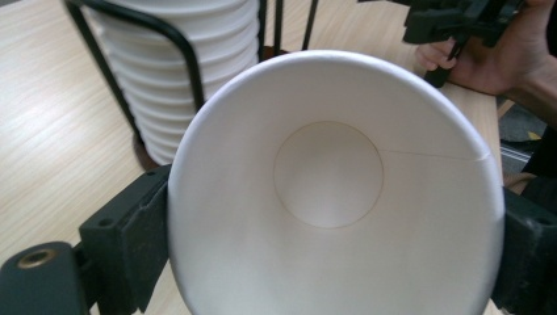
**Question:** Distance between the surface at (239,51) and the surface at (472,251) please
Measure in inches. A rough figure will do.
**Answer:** Around 5 inches.

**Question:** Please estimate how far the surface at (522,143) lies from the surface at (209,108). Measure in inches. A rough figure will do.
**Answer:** Around 59 inches.

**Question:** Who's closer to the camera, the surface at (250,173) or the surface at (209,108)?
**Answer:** The surface at (209,108).

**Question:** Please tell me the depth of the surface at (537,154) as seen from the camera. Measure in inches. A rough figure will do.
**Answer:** Around 17 inches.

